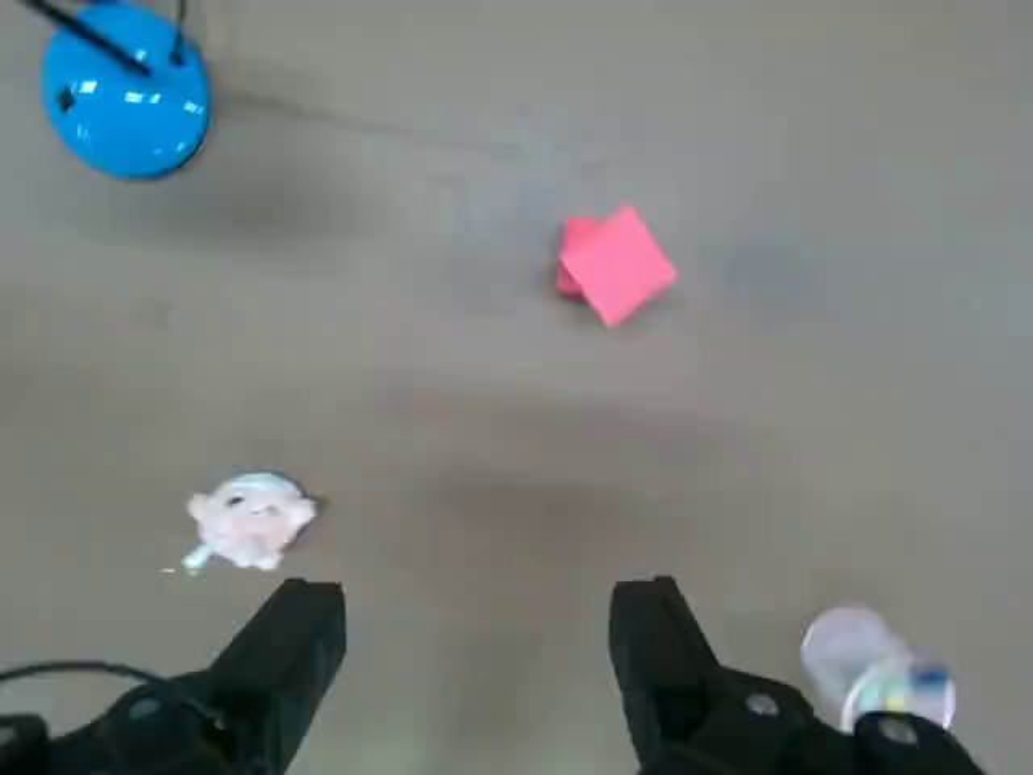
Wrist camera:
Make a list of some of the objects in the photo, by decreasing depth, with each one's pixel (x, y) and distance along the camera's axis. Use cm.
clear plastic container: [857, 666]; 54.0 cm
blue round object: [123, 123]; 52.7 cm
white cartoon face figurine: [250, 519]; 52.6 cm
pink sticky note pad: [577, 228]; 52.0 cm
pink sticky note pad: [618, 265]; 44.0 cm

